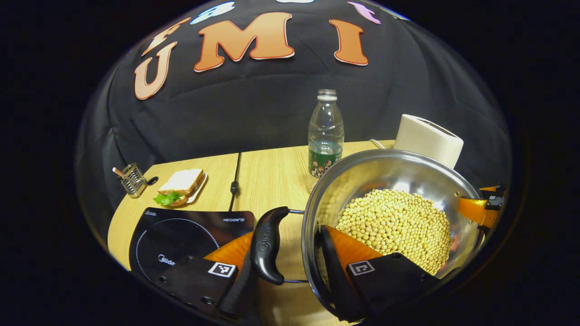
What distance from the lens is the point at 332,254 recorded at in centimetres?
8.0

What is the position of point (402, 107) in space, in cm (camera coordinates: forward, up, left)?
(53.6, 35.2, -59.5)

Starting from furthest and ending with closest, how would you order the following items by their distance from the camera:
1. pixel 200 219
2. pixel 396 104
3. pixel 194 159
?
pixel 396 104, pixel 194 159, pixel 200 219

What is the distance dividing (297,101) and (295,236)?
1.635 feet

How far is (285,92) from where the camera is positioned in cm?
47.2

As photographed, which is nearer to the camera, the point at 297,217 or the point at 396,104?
the point at 297,217

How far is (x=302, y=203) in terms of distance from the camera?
0.28 meters

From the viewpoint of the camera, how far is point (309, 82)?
0.46m

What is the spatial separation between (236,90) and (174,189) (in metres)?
0.42

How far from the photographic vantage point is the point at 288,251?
19.0 centimetres

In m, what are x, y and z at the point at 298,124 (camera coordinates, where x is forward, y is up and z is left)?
(0.554, 0.186, -0.035)

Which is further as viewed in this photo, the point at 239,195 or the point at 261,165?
the point at 261,165

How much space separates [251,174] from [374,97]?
0.63 metres

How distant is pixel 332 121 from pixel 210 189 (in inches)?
12.79

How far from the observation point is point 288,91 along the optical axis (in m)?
0.47

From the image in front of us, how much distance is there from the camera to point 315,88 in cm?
47.5

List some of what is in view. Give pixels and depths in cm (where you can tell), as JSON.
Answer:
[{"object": "round steel pot", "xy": [385, 170], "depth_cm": 18.7}, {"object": "flat black induction cooktop", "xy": [181, 231], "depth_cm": 15.8}, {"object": "clear bottle", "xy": [326, 131]}]

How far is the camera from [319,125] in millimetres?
214
